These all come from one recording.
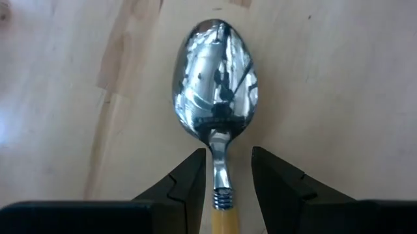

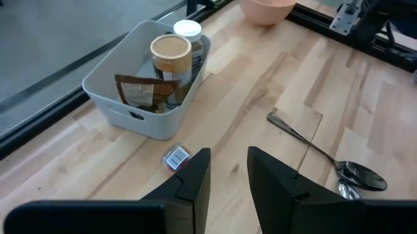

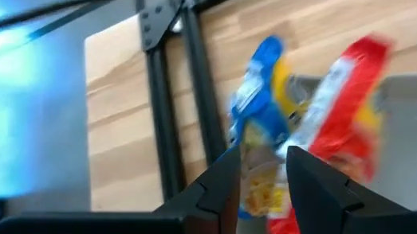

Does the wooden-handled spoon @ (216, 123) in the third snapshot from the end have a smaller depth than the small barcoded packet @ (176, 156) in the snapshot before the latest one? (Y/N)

Y

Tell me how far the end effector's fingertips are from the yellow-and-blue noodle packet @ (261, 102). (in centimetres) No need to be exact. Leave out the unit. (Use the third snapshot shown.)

6

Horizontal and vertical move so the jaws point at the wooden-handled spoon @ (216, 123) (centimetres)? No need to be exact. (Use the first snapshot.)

1 to the left, 2 up

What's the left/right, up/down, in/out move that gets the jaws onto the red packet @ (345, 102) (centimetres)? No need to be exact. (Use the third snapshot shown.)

4 to the right, 1 up, 3 forward

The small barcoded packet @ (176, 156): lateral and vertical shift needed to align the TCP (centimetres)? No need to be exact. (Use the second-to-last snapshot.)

6 to the left, 9 down

